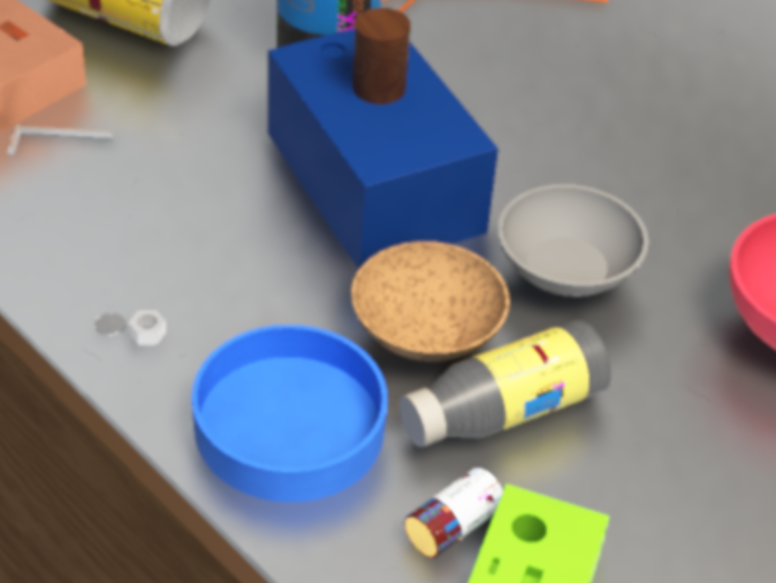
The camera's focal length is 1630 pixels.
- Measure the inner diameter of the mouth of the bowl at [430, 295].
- 0.088 meters
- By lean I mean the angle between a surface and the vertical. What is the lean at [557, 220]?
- 42 degrees
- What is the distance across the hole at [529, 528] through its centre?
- 0.018 meters
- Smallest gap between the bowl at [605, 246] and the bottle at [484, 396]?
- 0.027 meters
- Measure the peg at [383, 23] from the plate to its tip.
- 0.050 meters
